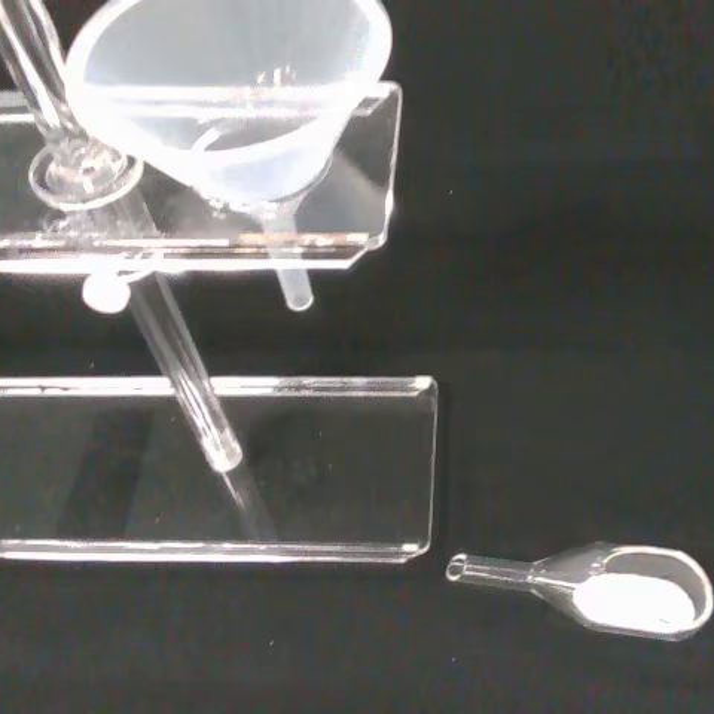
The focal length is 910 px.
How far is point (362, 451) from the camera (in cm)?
43.1
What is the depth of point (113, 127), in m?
0.245
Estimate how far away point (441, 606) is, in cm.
38.2
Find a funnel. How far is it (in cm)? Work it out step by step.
Location: (640, 591)
Edge pixels: (450, 565), (713, 601)
Span in pixels = √((713 − 450)² + (601 − 565)²) = 265 px
Actual span ≈ 10.7 cm
Distance from the camera = focal length × actual span / span in pixels = 910 × 10.7 / 265 = 36.7 cm
